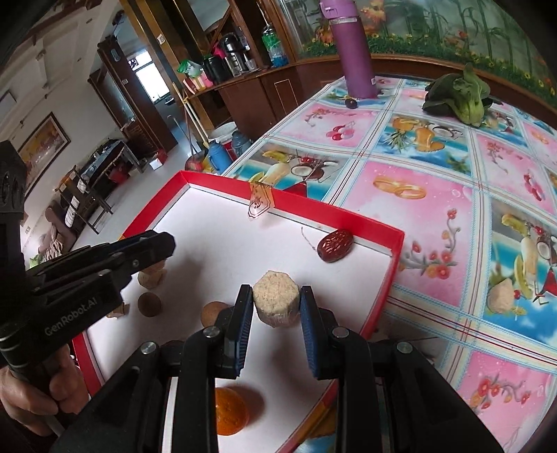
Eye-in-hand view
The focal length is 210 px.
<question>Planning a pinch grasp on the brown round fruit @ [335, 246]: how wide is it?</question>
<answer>approx. 1.9cm</answer>
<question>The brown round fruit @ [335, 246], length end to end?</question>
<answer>approx. 2.8cm</answer>
